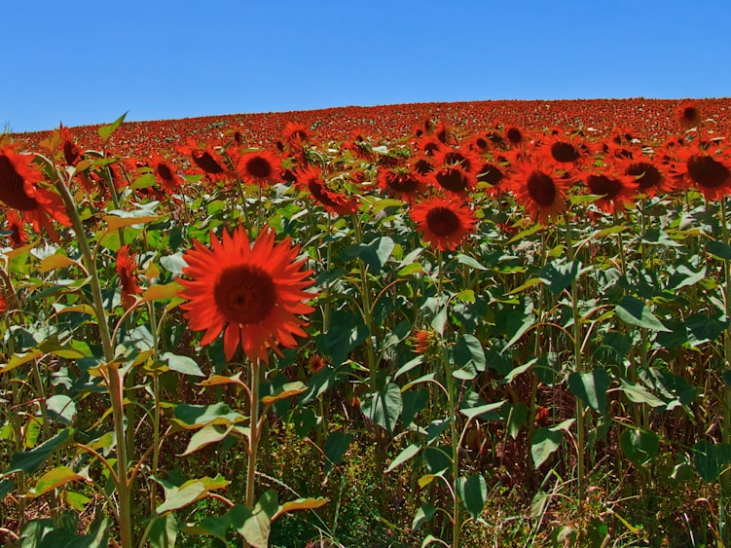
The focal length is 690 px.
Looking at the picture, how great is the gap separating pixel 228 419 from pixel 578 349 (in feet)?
4.03

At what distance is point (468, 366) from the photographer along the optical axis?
89.8 inches

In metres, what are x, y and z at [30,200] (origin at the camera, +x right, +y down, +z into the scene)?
(-0.69, -0.15, 1.40)

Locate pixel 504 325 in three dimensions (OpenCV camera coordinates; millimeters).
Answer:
(611, 227, 3061)

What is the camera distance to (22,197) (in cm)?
139

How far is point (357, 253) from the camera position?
2401 millimetres

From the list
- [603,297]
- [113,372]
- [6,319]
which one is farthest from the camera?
[603,297]

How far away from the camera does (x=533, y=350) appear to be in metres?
3.25

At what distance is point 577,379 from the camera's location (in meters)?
2.20

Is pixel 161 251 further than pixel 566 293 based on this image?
Yes

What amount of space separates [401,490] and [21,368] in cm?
182

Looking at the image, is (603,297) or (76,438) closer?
(76,438)

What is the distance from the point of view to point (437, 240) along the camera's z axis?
2738 millimetres

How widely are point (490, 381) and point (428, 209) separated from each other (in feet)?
3.34

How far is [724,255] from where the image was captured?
2.36 m

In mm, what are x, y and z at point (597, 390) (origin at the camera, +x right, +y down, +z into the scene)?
(707, 357, 2136)

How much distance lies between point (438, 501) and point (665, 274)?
5.10ft

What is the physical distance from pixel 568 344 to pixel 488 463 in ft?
2.36

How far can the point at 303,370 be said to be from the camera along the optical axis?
3425mm

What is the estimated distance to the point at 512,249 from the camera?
3.47 metres

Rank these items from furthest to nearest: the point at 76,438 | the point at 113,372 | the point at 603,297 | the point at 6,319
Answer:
1. the point at 603,297
2. the point at 76,438
3. the point at 6,319
4. the point at 113,372

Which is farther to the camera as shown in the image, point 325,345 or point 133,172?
point 133,172

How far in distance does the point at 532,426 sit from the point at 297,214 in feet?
4.44
